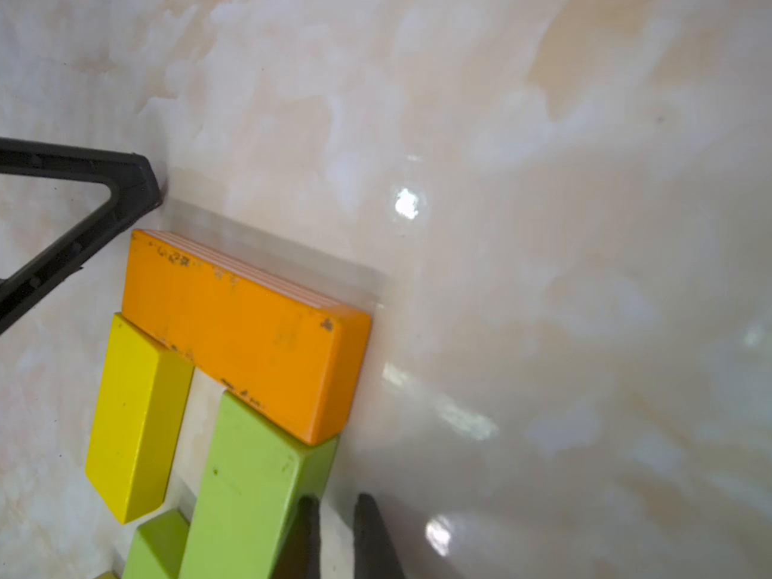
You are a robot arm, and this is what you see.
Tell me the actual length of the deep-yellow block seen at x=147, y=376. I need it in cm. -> 6.1 cm
